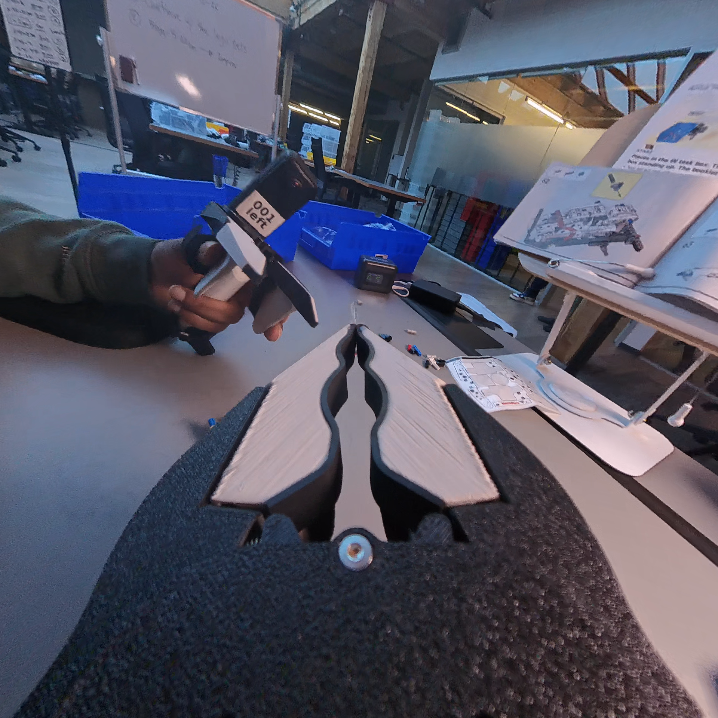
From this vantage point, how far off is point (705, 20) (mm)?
2511 mm from the camera.

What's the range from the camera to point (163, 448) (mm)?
The depth is 223 mm.

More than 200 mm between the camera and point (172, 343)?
Yes

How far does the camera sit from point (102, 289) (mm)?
It's about 305 mm away.

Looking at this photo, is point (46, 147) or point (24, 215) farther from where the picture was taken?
I'd go with point (46, 147).

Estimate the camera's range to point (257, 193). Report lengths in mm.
Around 291 mm.

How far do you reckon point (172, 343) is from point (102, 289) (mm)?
I'd say 81 mm.

